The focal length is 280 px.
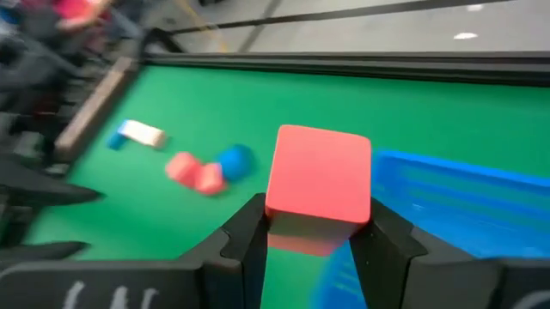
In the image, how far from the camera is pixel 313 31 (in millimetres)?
1785

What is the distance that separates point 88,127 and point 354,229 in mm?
675

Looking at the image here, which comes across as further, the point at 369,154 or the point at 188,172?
the point at 188,172

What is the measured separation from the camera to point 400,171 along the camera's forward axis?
0.184 m

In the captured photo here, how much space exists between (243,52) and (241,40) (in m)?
1.997

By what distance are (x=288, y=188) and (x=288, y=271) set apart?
17.6cm

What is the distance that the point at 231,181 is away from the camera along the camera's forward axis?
0.325 meters

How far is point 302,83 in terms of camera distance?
0.342 m

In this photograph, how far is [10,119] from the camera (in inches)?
9.01

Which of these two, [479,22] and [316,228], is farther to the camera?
[479,22]

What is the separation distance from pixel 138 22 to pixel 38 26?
33.73 inches

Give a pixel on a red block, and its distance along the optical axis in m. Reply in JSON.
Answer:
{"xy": [318, 175], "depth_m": 0.086}

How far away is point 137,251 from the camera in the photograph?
1.157 ft

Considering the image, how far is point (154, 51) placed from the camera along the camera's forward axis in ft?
2.057

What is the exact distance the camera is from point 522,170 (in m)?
0.188

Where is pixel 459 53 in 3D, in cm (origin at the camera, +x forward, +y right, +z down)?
(23.6, 15.8, -8.9)

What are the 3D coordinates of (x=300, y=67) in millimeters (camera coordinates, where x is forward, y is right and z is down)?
(344, 30, -111)

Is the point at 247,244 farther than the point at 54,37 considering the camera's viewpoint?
No
